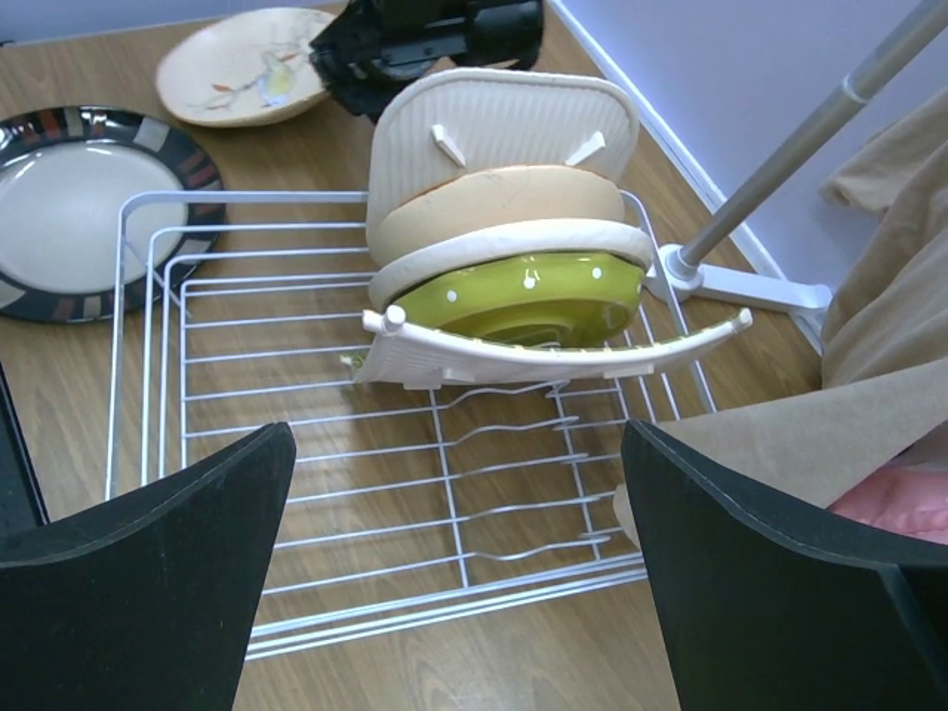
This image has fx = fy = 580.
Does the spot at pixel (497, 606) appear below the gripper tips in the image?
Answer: Yes.
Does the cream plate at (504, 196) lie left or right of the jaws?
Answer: Right.
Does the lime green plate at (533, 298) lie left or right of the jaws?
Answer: Right.
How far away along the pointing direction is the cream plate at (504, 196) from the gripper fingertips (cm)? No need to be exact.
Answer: 24 cm.
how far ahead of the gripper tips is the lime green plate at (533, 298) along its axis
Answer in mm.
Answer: 173 mm.
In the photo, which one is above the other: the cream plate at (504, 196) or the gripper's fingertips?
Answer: The cream plate at (504, 196).
